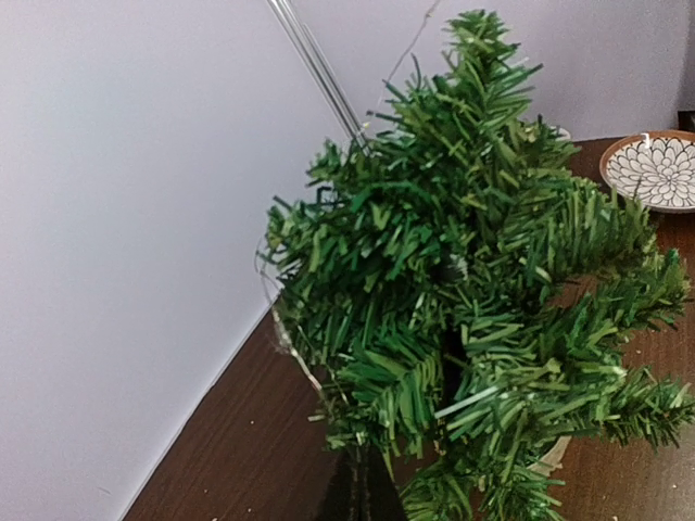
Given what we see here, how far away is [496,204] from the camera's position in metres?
0.138

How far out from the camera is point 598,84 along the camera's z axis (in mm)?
506

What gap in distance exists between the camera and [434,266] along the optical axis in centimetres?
14.0

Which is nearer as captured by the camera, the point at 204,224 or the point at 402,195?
the point at 402,195

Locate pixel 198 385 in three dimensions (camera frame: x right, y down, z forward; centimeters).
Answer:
(-26.1, 18.7, 54.3)

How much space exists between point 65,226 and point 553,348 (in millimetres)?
555

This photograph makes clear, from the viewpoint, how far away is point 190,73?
1.745 ft

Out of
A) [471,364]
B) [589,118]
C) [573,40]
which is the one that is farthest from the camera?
[589,118]

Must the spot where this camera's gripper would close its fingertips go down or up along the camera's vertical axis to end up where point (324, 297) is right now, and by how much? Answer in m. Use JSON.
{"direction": "up", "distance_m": 0.043}

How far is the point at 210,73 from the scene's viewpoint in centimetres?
56.1

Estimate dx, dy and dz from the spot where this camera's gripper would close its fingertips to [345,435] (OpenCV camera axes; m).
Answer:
(-0.005, 0.009, 0.035)

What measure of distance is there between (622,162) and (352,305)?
0.514 metres

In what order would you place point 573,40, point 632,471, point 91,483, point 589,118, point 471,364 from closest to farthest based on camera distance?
point 471,364 < point 632,471 < point 91,483 < point 573,40 < point 589,118

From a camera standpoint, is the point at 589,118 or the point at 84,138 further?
the point at 589,118

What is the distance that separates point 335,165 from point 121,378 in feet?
1.654

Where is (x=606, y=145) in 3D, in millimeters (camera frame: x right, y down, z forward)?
(426, -215, 499)

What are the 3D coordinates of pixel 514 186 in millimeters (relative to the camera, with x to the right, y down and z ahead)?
(64, -35, 137)

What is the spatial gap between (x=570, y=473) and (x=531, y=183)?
0.229 meters

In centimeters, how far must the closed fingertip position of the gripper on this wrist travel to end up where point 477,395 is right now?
4.2

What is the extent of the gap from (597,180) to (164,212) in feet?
2.163

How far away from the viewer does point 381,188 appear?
0.128 m

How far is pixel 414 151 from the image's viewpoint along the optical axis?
13.4cm

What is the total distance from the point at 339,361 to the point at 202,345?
0.493 meters

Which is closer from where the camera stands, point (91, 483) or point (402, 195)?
point (402, 195)

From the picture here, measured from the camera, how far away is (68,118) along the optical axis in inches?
15.08

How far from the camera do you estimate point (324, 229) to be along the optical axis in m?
0.125

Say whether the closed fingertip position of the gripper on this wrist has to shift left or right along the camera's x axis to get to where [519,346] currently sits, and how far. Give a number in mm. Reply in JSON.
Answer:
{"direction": "right", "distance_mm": 56}
